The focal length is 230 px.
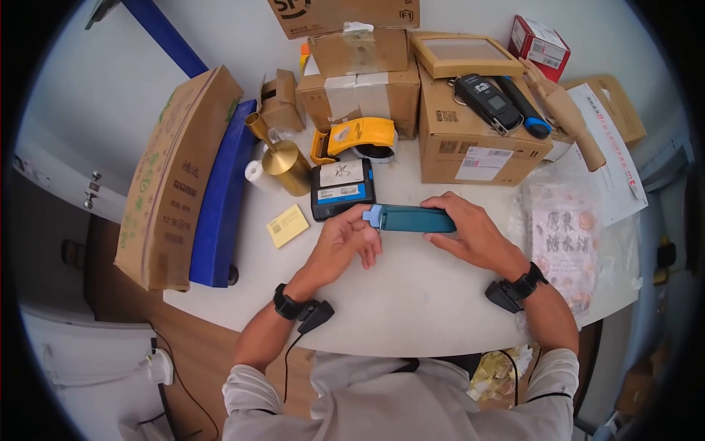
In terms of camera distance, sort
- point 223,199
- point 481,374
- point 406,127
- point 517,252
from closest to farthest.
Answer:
point 517,252
point 223,199
point 406,127
point 481,374

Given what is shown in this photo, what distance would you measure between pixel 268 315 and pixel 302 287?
0.09m

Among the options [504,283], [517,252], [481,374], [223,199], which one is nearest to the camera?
[517,252]

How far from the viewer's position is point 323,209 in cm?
37.2

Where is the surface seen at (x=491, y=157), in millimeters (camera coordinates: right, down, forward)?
(206, -93, 287)

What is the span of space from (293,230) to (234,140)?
220mm

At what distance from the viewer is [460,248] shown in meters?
0.30

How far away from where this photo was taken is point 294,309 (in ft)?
1.05

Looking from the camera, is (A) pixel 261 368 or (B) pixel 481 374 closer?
(A) pixel 261 368

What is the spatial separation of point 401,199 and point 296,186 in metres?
0.20

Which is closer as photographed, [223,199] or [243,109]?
[223,199]

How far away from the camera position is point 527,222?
0.33m

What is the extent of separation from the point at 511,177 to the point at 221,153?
553 mm

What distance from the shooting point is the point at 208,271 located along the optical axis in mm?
322

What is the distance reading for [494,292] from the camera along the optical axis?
302 mm

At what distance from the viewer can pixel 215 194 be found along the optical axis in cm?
35.7

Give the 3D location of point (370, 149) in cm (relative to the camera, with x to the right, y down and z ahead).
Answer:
(3.0, -13.0, 40.8)

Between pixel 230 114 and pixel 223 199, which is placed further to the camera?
pixel 230 114

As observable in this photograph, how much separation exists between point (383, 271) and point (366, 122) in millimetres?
258

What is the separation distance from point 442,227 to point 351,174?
0.571ft

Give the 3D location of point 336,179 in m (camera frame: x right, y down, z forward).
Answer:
(-0.030, -0.066, 0.376)

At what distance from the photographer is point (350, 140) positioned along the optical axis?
36.9 centimetres

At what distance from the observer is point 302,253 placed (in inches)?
15.70
